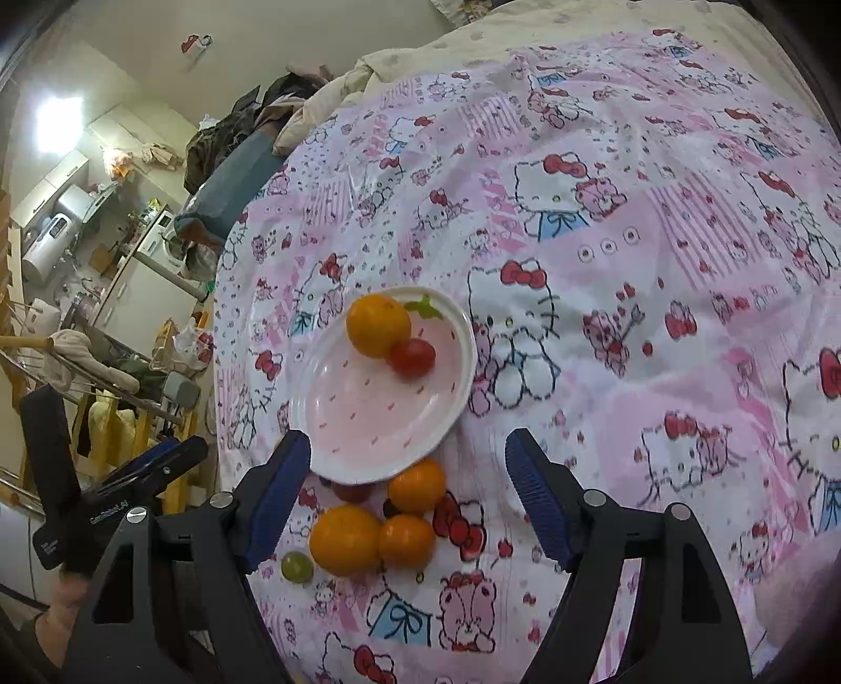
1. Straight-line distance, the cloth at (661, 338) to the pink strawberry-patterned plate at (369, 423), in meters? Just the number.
0.26
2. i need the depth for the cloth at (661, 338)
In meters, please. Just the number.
0.18
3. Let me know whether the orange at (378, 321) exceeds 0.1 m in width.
No
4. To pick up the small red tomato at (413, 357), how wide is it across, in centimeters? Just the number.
4
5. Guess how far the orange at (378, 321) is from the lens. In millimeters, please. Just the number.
287
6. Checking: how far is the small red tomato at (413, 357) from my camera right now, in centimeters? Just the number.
28
